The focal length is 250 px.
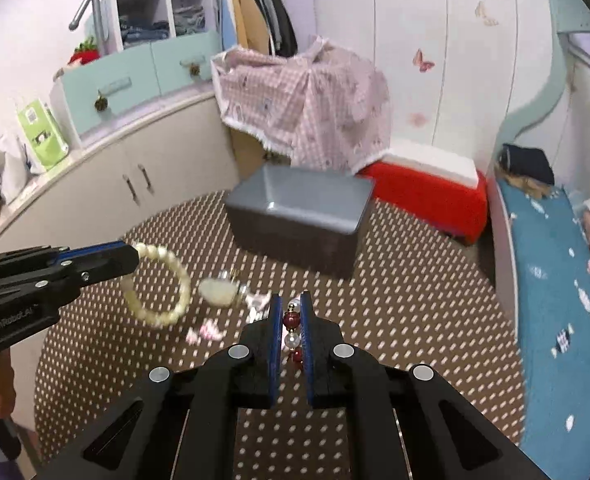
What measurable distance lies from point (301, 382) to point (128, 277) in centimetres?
15.2

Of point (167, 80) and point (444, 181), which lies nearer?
point (167, 80)

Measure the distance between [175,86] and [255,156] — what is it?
48.1 centimetres

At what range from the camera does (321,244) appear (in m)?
0.235

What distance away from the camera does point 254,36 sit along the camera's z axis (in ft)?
3.045

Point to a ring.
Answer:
[158, 285]

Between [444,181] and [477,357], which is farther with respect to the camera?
[444,181]

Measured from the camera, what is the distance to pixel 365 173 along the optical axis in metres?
1.256

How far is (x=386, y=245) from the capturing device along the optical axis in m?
0.288

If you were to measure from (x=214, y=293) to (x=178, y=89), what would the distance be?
0.996 metres

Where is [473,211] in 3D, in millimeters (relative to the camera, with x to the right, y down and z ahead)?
(895, -144, 1042)

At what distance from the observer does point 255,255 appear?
0.956 feet

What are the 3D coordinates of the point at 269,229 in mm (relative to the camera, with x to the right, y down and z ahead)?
(-25, -11, 251)

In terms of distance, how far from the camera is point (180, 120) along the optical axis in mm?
827

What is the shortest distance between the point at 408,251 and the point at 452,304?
0.083m

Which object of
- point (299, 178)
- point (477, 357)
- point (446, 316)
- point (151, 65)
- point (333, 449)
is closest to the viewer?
point (333, 449)

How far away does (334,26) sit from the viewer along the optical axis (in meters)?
1.070

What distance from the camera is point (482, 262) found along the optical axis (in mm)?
1107
